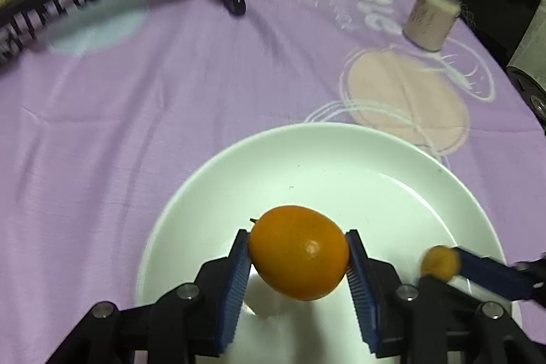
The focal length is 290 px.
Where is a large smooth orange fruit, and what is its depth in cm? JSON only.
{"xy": [299, 251], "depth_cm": 10.0}
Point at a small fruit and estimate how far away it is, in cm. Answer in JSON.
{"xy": [439, 262], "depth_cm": 15.1}
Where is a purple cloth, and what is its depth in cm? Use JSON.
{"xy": [105, 125], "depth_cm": 22.1}
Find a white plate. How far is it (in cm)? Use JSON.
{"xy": [344, 164], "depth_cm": 22.2}
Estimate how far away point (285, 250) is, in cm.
10.0
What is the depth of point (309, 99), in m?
0.277
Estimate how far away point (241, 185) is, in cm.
19.3
